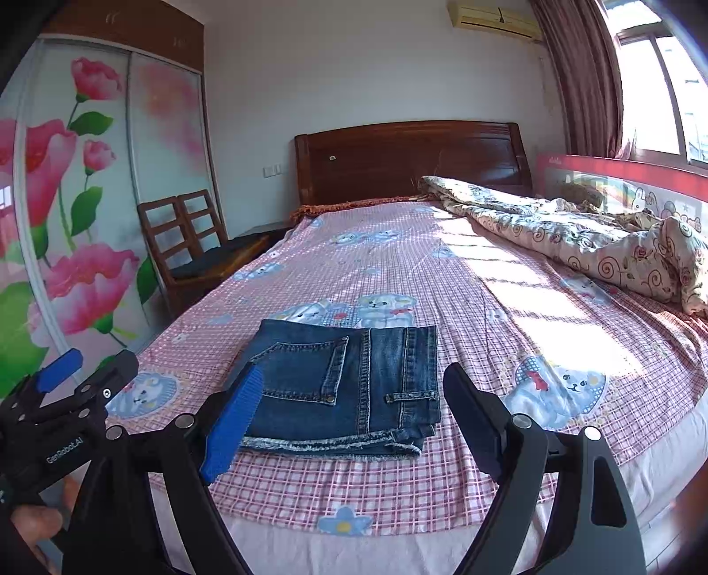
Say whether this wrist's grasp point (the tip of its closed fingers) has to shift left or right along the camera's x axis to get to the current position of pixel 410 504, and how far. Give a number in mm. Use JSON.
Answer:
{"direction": "right", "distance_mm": 49}

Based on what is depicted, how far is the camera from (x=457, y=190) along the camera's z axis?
1297 mm

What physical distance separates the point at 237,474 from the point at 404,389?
0.682 feet

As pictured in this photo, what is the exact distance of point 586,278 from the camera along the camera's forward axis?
481 millimetres

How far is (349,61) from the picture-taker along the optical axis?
59.39 inches

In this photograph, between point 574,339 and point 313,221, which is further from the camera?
point 313,221

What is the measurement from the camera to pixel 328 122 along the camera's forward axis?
68.06 inches

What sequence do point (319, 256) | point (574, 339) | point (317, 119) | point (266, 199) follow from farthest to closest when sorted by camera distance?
point (266, 199)
point (317, 119)
point (319, 256)
point (574, 339)

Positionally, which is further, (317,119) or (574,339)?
(317,119)

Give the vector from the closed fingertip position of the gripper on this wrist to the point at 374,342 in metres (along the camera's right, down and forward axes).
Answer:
(0.026, 0.025, 0.231)

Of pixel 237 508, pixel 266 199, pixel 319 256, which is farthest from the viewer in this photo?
pixel 266 199

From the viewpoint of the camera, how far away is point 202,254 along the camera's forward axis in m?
1.403

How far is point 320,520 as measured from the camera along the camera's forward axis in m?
0.181

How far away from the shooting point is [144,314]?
47.78 inches

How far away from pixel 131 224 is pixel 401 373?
1.617 meters

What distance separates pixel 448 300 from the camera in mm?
529

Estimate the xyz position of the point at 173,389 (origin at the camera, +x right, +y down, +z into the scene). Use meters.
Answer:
(-0.296, 0.152, 0.358)

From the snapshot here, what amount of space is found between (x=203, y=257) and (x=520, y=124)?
245.5 cm

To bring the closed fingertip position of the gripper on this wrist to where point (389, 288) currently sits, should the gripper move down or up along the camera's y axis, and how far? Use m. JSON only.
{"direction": "up", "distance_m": 0.053}

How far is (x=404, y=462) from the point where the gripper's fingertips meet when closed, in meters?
0.170

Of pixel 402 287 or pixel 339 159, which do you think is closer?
pixel 402 287

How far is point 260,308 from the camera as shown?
601 mm

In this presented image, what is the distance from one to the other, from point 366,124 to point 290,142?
58.4 cm

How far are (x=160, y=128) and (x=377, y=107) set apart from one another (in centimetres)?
155.2

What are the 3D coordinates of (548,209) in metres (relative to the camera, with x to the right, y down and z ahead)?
(0.921, -0.410, 1.009)

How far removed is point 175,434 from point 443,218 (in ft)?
4.086

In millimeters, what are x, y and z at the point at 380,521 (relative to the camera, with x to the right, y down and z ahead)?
(23, 195, 176)
